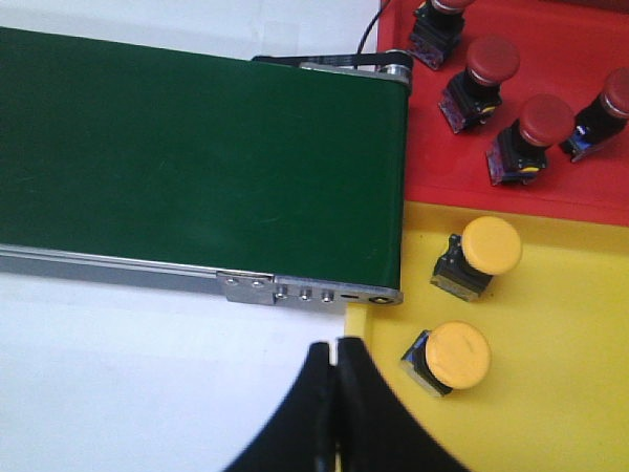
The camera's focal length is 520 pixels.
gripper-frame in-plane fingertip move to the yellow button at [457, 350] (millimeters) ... 68 to the right and 93 down
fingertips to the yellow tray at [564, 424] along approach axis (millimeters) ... 196
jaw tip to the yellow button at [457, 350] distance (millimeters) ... 195
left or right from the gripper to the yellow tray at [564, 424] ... right
